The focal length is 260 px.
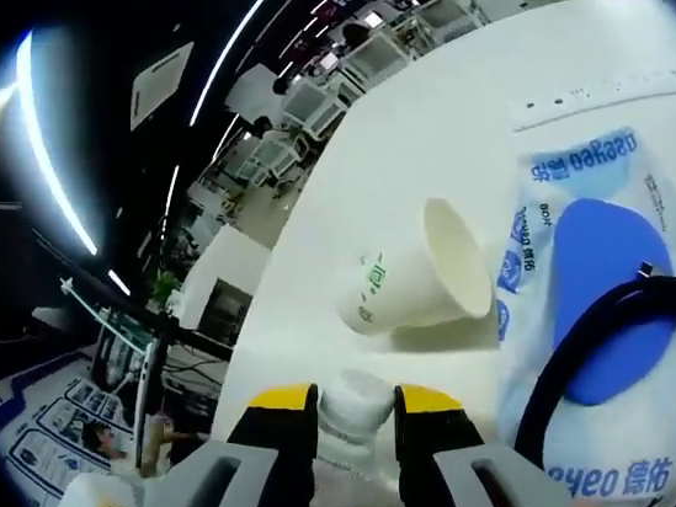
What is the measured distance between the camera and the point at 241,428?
0.067m

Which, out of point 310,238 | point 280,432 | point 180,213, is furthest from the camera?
point 180,213

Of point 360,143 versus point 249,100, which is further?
point 249,100

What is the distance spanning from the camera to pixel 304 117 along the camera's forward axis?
281.9 centimetres

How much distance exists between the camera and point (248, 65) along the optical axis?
149.03 inches

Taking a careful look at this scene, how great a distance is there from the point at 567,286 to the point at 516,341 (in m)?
0.039

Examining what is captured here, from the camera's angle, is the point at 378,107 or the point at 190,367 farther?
the point at 190,367

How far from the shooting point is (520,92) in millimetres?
210

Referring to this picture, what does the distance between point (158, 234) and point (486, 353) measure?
5.594m

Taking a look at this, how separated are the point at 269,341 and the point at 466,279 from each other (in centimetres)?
28.4

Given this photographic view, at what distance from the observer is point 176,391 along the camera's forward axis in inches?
47.98

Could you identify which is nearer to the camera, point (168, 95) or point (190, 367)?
point (190, 367)

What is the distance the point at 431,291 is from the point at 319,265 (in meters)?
0.233

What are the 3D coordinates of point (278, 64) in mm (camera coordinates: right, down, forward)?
(-1151, -3521, 3829)

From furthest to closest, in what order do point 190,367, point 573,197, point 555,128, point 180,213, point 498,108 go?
point 180,213
point 190,367
point 498,108
point 555,128
point 573,197

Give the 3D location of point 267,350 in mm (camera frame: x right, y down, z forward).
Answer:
(-95, 128, 323)

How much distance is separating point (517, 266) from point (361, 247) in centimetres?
17.9

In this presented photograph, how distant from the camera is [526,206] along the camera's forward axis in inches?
5.23

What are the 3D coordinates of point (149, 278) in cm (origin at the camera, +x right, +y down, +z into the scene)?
(-369.5, 41.8, 410.9)

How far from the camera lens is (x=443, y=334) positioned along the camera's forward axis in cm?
15.6

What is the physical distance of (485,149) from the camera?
0.698 ft

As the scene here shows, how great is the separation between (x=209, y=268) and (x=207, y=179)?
3.824 metres

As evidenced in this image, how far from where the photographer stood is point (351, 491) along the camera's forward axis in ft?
0.420
